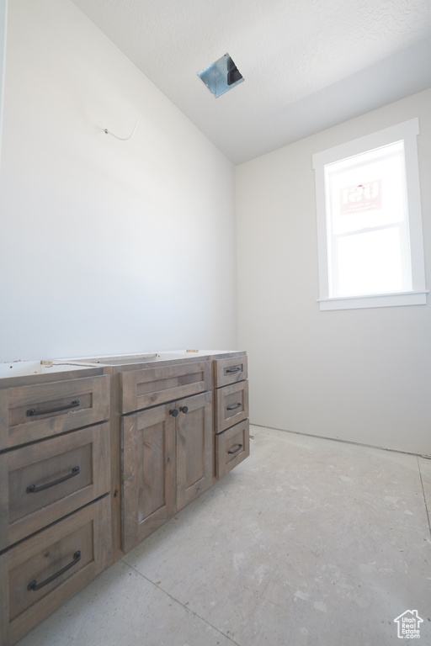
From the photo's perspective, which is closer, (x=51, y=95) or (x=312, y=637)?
(x=312, y=637)

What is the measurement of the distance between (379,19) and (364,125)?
782 mm

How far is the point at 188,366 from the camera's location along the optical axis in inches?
54.1

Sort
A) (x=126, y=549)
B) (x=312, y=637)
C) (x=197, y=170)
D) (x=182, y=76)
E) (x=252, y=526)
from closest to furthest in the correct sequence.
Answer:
(x=312, y=637), (x=126, y=549), (x=252, y=526), (x=182, y=76), (x=197, y=170)

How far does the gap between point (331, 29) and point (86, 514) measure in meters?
2.80

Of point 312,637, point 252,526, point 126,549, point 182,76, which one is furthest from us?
point 182,76

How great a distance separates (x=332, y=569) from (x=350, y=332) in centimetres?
173

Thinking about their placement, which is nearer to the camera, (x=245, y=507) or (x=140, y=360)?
(x=245, y=507)

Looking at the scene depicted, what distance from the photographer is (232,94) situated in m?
2.12

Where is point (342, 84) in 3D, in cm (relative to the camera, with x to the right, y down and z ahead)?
(95, -180, 205)

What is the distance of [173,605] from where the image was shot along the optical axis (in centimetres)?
92

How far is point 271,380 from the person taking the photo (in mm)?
2742

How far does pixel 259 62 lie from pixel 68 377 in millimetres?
2335

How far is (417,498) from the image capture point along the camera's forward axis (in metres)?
1.52

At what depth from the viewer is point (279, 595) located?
0.96 meters

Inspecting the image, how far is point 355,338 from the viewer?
2.35 m

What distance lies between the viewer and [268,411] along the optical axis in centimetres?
275

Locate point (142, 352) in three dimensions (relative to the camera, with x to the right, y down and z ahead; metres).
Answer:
(-0.49, 0.20, 1.84)

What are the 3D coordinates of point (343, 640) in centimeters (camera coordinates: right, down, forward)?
(38, 95, 81)

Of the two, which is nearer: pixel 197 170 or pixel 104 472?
pixel 104 472

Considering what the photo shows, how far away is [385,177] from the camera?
2.35m

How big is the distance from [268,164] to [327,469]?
283 centimetres

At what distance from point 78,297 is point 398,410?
243 centimetres
